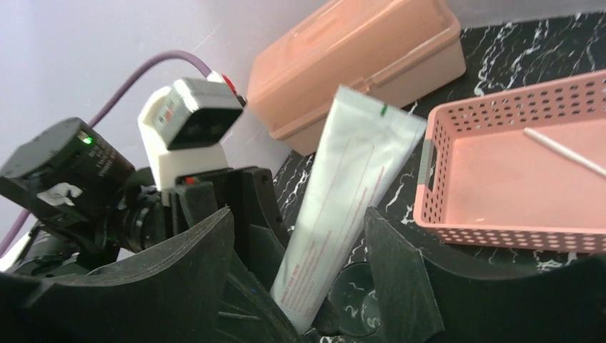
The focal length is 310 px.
Let me know the depth of point column 577, row 181.
Answer:
Its depth is about 0.39 m.
Let me know the depth of the tube at column 344, row 207.
Answer:
Its depth is about 0.16 m.
Let me know the depth of the pink basket at column 514, row 172.
Answer:
Its depth is about 0.45 m.
Let me know the depth of point column 477, row 208.
Answer:
Its depth is about 0.45 m.
Let me know the depth of the thin white toothbrush at column 564, row 153.
Answer:
Its depth is about 0.42 m.
Let me know the depth of point column 78, row 197.
Answer:
Its depth is about 0.21 m.
Tell me the distance between the tube at column 344, row 207 and point column 424, row 144.
Answer:
Just about 0.36 m.
